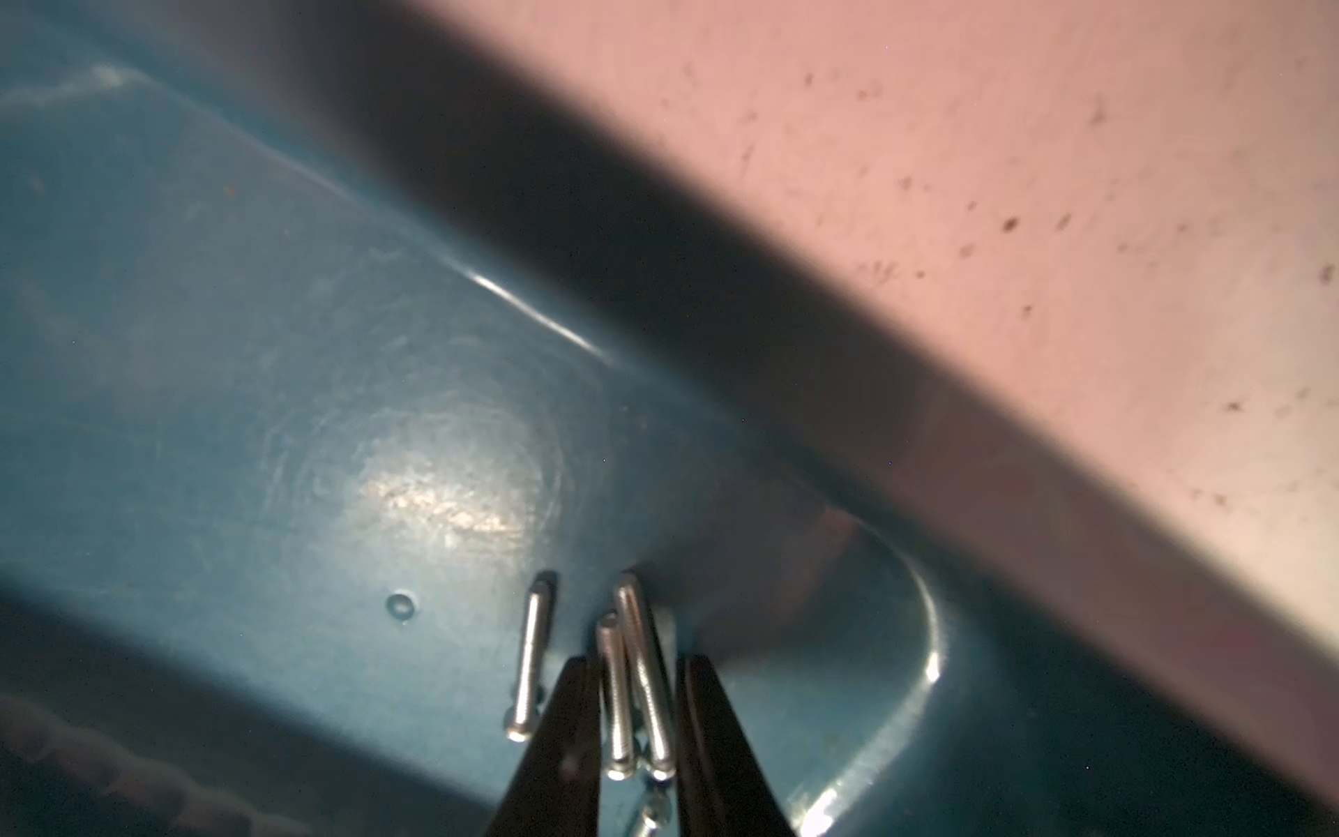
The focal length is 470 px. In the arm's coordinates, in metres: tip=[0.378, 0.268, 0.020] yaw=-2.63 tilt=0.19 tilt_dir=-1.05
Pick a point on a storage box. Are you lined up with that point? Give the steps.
Storage box: at (289, 361)
Spot straight below the gripper: (656, 685)
Offset right in the picture ≈ -0.066 m
Offset up in the picture ≈ 0.061 m
Picture right, in the arm's axes = (cos(yaw), sin(yaw)) = (cos(-2.63), sin(-2.63)) = (-0.872, -0.490)
Picture up, in the arm's axes = (-sin(yaw), cos(yaw)) = (0.490, -0.872)
Move = offset right × picture right + offset up × picture up = -0.066 × (-0.872, -0.490) + 0.061 × (0.490, -0.872) = (0.087, -0.021) m
Goal = tip + move = (0.378, 0.268) + (0.087, -0.021) = (0.465, 0.247) m
Length of the move = √(0.087² + (-0.021)²) = 0.089 m
Lined up (within 0.02 m)? 0.089 ≥ 0.02, so no
